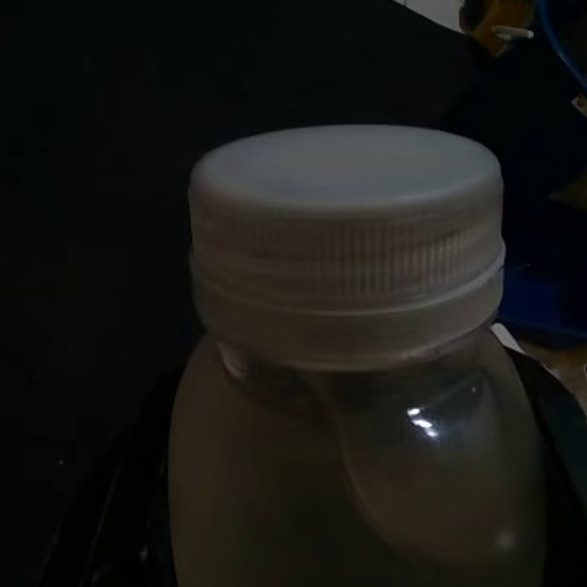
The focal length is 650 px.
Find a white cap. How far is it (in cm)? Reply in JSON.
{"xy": [346, 253], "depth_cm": 6.0}
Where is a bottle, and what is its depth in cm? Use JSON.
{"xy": [325, 393], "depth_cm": 6.2}
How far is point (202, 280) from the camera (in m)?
0.069
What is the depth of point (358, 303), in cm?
6.1
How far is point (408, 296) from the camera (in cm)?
6.2
